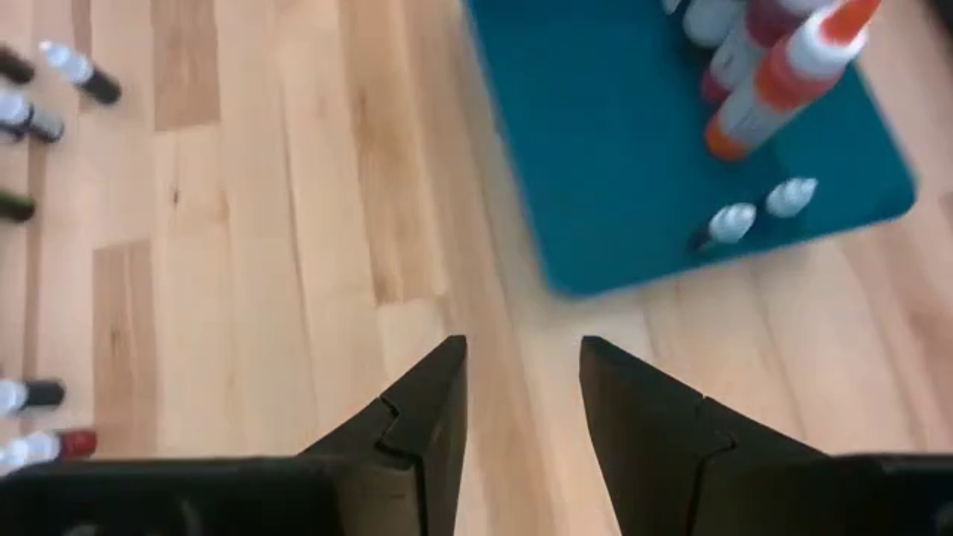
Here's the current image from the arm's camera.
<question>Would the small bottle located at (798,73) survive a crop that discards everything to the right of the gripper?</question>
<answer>no</answer>
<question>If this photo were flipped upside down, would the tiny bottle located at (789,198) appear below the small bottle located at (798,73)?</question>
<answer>no</answer>
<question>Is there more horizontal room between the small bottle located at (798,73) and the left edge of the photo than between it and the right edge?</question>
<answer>yes</answer>
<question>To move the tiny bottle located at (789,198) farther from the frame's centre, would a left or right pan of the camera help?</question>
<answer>left</answer>
